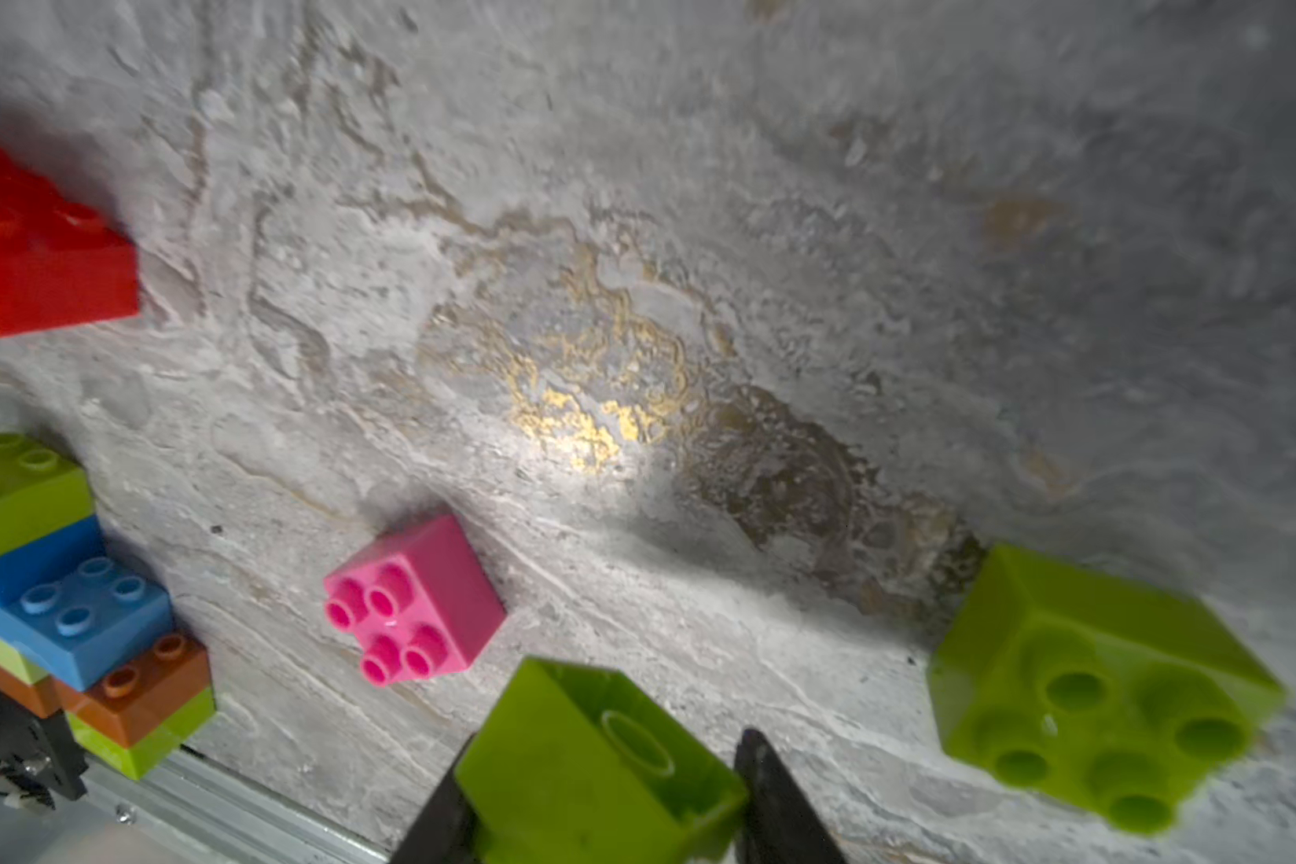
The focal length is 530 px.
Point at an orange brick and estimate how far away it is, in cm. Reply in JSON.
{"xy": [142, 693], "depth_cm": 18.6}
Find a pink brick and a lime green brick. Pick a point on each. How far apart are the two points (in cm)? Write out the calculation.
Pink brick: at (415, 601), depth: about 12.3 cm
Lime green brick: at (1101, 693), depth: about 7.7 cm
Offset across the image: about 11.8 cm
Depth offset = 12.3 - 7.7 = 4.6 cm
Total distance = sqrt(offset across the image^2 + depth offset^2) = sqrt(11.8^2 + 4.6^2) = 12.7 cm
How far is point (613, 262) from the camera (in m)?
0.098
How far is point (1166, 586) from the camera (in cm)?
8.8
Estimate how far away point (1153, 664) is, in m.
0.076
